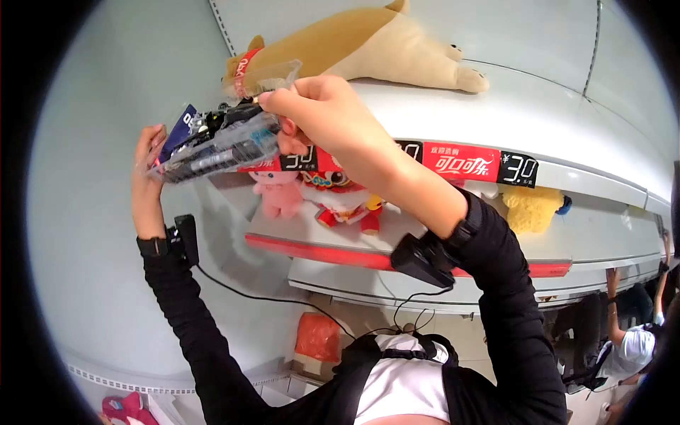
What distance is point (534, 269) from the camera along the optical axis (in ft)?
1.183

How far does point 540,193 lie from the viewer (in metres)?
0.328

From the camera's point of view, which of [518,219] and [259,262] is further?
[259,262]

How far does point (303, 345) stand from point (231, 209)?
107.1cm

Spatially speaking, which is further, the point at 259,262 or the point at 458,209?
the point at 259,262

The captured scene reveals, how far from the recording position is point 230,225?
2.401 ft

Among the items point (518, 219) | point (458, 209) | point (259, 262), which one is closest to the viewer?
point (458, 209)

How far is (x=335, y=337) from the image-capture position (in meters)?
1.215

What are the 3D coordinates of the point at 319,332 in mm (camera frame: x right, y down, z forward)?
(-246, 795, 1243)

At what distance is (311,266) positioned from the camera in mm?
767

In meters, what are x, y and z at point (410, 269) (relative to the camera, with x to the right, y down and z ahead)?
(0.049, 0.055, 0.191)

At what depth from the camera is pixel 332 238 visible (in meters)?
0.507

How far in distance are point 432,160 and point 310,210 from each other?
1.291 feet

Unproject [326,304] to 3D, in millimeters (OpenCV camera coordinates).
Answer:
(-197, 593, 1267)

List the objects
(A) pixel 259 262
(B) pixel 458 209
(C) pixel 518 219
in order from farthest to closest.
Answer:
(A) pixel 259 262
(C) pixel 518 219
(B) pixel 458 209

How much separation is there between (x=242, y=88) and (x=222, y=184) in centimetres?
29.8

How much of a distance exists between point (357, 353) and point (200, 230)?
0.652m

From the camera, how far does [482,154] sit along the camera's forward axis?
182 millimetres

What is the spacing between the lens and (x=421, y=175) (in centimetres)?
14.7

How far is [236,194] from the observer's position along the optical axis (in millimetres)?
544

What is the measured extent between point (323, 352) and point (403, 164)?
137.2 centimetres

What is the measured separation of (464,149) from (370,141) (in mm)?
112
